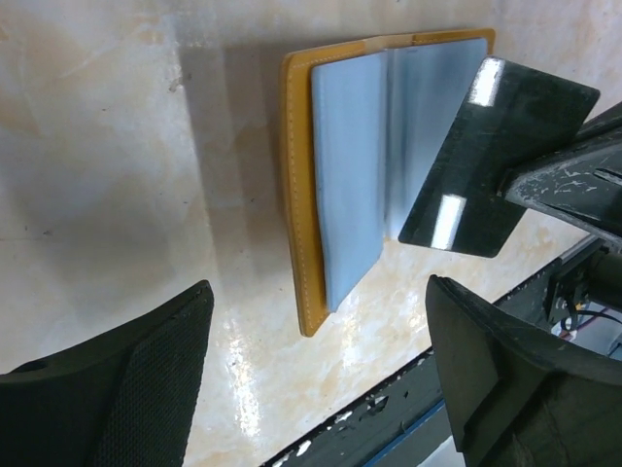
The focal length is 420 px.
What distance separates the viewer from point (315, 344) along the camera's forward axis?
0.227 m

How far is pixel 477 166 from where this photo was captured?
178 millimetres

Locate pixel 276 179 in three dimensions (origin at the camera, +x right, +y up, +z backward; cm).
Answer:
(-1.4, 2.2, -17.5)

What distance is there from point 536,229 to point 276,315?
274 mm

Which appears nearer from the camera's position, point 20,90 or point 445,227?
point 20,90

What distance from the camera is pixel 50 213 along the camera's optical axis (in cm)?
12.8

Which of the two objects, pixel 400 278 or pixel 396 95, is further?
pixel 400 278

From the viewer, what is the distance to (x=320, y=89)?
0.133 meters

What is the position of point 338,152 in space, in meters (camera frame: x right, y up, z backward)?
(0.010, 0.029, -0.149)

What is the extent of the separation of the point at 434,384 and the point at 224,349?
0.698 ft

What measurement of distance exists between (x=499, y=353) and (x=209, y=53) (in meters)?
0.125

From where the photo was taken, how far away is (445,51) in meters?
0.195

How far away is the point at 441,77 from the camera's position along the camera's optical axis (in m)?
0.200

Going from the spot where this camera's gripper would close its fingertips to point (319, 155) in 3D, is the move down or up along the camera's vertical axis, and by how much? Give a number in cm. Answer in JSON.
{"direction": "up", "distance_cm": 4.5}

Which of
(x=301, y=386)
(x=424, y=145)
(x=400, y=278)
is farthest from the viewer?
(x=400, y=278)

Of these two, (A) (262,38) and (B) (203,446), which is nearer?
(A) (262,38)

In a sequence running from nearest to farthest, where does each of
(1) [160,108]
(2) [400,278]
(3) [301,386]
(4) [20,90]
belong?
(4) [20,90], (1) [160,108], (3) [301,386], (2) [400,278]

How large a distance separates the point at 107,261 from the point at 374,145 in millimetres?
111

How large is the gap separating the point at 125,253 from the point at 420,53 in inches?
5.86

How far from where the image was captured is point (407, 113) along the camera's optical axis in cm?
19.6

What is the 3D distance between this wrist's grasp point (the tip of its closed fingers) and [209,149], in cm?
6.5

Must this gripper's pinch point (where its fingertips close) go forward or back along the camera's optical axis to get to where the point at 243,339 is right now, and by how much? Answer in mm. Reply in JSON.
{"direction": "forward", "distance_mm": 44}

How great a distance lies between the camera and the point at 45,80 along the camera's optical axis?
0.382ft

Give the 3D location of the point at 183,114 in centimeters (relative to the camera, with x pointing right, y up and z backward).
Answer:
(-4.3, 4.0, -14.2)

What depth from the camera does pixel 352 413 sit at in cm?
27.1

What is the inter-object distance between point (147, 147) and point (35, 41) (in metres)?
0.040

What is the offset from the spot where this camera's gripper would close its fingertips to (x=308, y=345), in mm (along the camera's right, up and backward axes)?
(-6, -40, -74)
